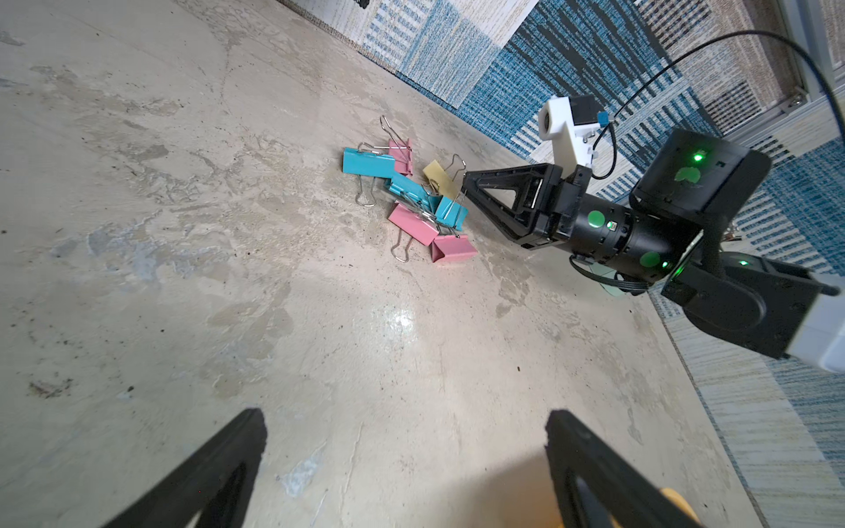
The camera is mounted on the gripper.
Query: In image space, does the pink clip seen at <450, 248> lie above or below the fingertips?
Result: above
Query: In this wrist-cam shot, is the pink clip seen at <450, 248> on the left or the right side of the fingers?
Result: right
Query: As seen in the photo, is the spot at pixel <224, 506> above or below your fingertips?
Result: below
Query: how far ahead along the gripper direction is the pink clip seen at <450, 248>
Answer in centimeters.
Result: 21.1 cm
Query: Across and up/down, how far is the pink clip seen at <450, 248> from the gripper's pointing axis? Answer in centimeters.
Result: right by 4.2 cm / down by 4.2 cm
